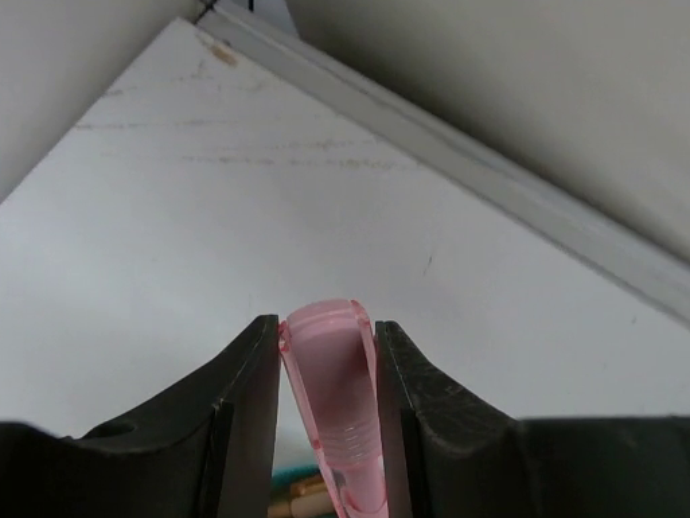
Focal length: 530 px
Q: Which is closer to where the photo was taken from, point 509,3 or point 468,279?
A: point 509,3
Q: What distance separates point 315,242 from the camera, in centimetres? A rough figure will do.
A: 39
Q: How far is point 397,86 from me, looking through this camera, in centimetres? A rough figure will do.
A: 50
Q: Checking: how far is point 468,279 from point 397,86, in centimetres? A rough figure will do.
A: 22
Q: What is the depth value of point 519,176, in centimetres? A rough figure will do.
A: 42
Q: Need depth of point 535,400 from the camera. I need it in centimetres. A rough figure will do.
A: 36
